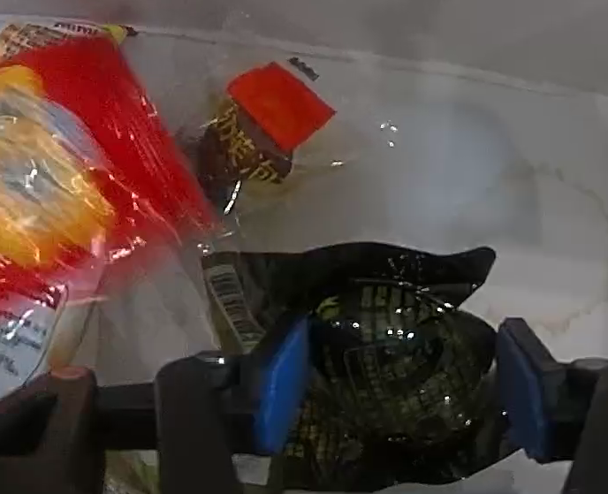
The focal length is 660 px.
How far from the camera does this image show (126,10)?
0.22 metres

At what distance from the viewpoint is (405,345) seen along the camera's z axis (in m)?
0.14

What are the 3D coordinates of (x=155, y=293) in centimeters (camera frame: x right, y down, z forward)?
(-4.9, 1.6, 21.3)

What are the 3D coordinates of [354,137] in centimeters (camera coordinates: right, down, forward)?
(1.7, -3.7, 22.1)

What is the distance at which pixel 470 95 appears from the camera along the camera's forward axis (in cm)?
22.0

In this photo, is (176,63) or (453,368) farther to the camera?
(176,63)

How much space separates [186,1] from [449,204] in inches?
4.41

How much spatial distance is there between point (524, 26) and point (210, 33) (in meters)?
0.11

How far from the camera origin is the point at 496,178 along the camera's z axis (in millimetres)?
214

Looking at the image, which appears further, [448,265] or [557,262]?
[557,262]

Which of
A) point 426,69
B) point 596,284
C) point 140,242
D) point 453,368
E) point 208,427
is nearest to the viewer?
point 208,427

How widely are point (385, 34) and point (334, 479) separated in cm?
14.2

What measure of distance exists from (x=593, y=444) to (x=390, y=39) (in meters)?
0.17

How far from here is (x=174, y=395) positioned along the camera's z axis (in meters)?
0.09

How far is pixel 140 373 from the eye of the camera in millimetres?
210

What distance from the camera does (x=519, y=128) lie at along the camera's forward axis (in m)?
0.22

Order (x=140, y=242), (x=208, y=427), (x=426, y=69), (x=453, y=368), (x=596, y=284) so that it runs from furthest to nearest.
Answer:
(x=426, y=69) > (x=596, y=284) > (x=140, y=242) > (x=453, y=368) > (x=208, y=427)

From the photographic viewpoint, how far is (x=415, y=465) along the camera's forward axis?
133 millimetres

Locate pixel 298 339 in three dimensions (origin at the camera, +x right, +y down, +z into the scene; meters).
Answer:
(-0.001, 0.017, 0.123)

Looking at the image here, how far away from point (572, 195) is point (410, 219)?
56mm

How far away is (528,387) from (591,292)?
0.12m

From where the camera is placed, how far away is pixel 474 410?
0.13 m
